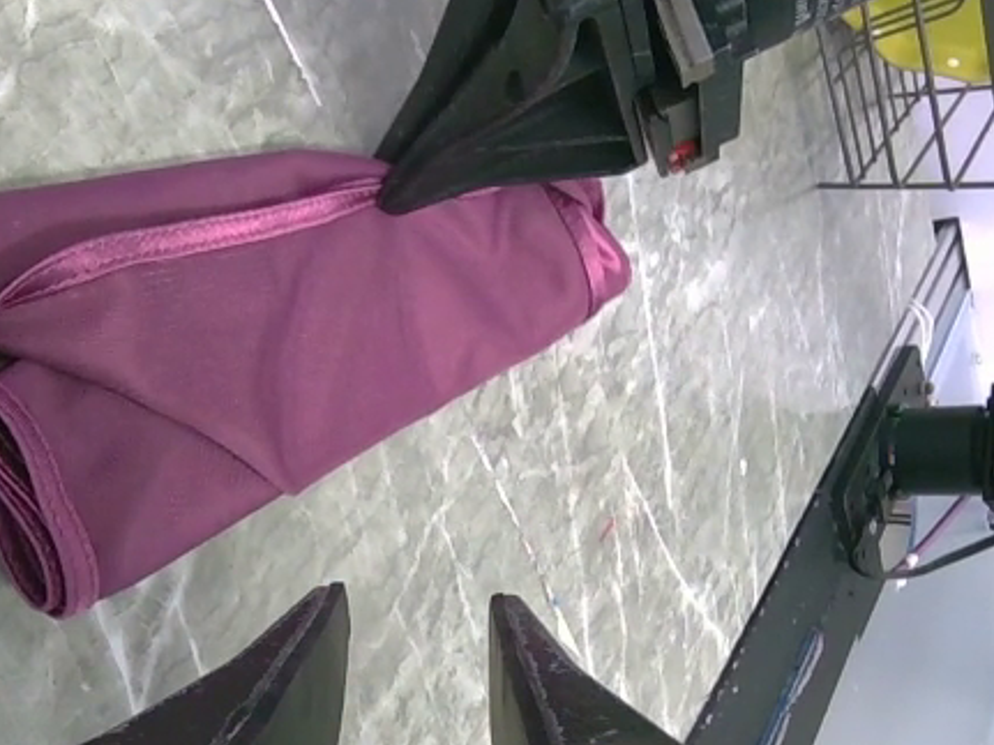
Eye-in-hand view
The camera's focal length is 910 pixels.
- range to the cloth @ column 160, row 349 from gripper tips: 4.5 in
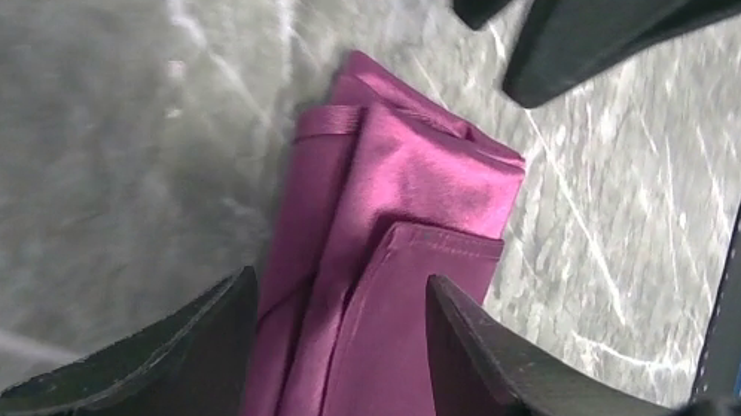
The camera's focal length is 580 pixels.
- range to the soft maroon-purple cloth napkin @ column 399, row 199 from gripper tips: 1.4 in
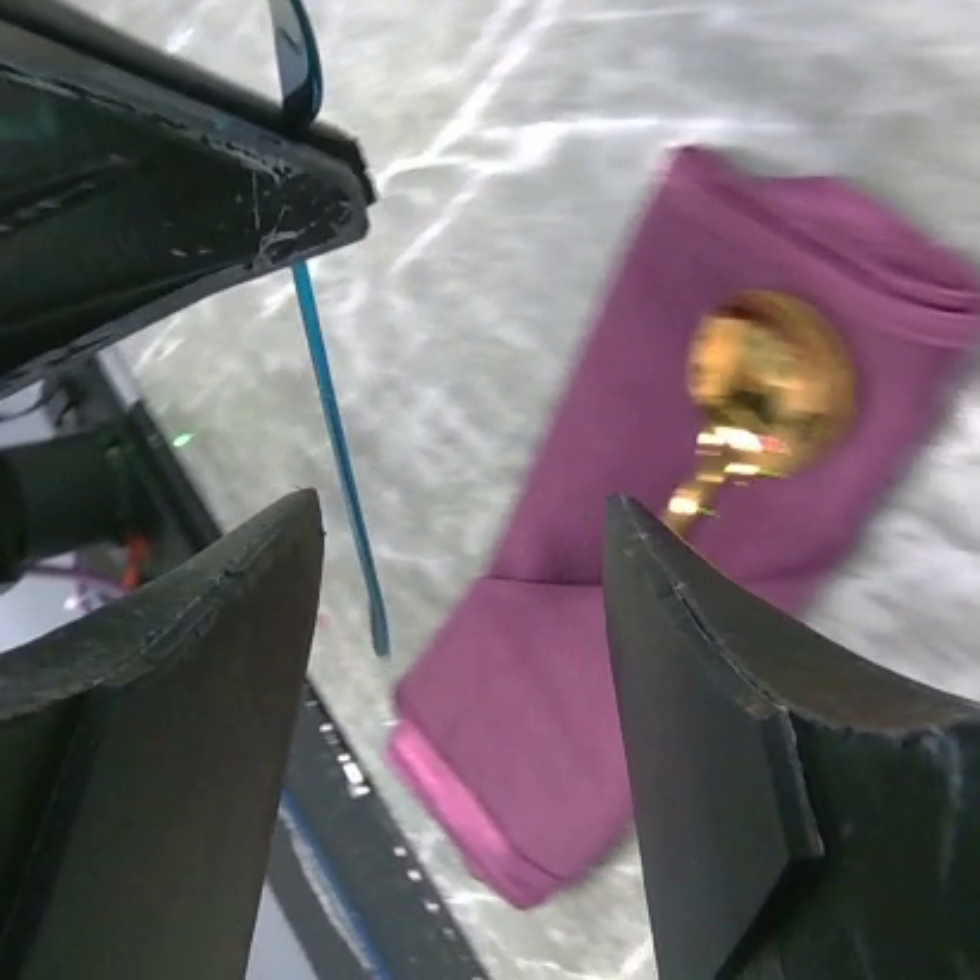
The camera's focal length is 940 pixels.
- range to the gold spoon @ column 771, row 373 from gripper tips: 3.8 in
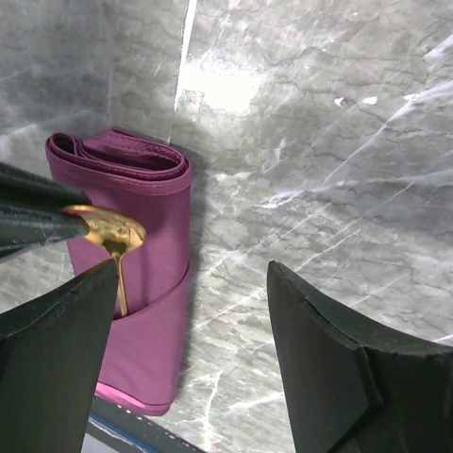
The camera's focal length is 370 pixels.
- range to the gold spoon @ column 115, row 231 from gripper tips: 1.8 in
